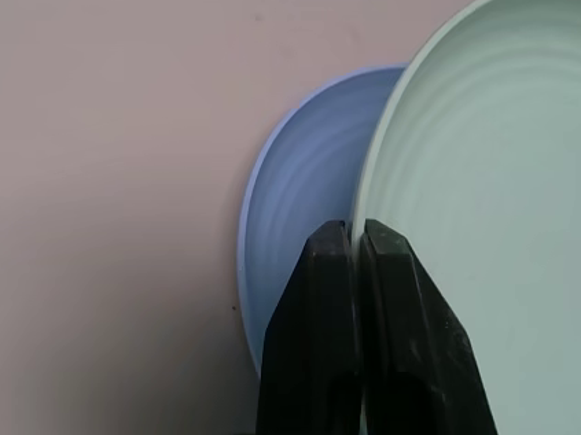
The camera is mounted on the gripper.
> Which has the larger depth value, the spot at 484,424 or the spot at 133,222?
Given the spot at 484,424 and the spot at 133,222, the farther one from the lens is the spot at 133,222.
> Distance between the spot at 199,253 and the pale blue plate near 301,187 please
Don't guess: give unknown if it isn't shown.
The vector from the spot at 199,253 to the pale blue plate near 301,187 has a length of 1.9 inches.
> Estimate depth: the spot at 245,247.
The range from the camera to the spot at 245,247 is 7.5 inches.
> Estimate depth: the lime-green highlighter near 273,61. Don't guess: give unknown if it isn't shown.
unknown
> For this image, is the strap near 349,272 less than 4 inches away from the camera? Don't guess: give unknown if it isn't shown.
unknown
